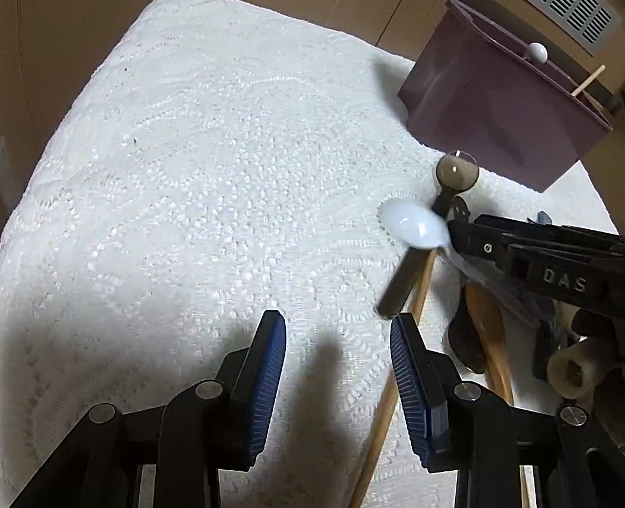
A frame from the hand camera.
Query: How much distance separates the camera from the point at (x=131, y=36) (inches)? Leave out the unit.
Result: 8.6
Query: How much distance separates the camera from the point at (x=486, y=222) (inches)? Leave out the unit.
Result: 8.6
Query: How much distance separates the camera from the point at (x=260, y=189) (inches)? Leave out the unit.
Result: 7.4
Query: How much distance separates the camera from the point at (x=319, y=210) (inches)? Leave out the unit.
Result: 7.7
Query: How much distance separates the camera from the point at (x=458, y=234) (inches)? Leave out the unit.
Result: 8.2
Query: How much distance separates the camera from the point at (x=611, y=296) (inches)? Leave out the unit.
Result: 4.4
